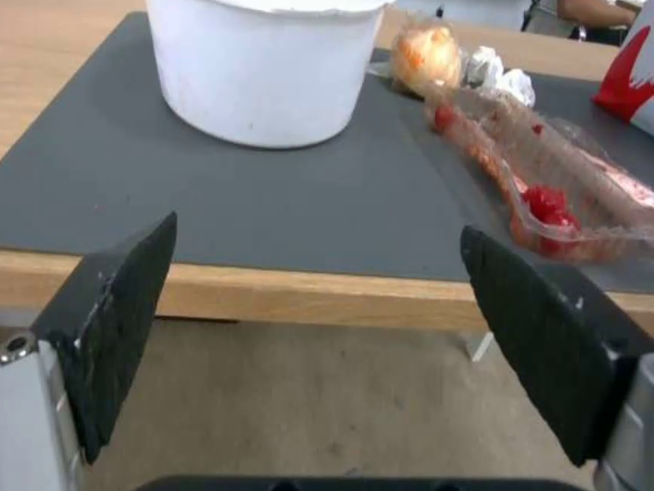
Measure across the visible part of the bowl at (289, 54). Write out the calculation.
True size ≈ 18.4 cm
Endpoints: (154, 54), (370, 54)
Size in the image = 370 − 154 = 216 px
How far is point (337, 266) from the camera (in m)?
0.244
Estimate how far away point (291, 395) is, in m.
1.127
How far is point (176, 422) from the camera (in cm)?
104.2
